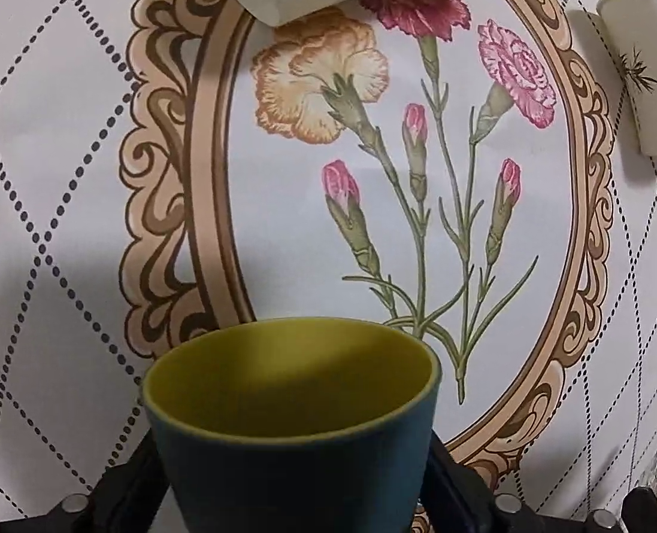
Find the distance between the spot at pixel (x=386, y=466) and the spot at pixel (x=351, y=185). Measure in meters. 0.085 m
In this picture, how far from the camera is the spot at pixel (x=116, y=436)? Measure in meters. 0.110 m
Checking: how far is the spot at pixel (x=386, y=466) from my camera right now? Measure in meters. 0.060 m
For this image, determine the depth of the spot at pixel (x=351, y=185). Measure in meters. 0.117 m
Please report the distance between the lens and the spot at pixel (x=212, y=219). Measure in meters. 0.110 m
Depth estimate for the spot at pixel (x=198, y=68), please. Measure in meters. 0.103 m
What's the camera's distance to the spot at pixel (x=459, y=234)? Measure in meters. 0.127 m
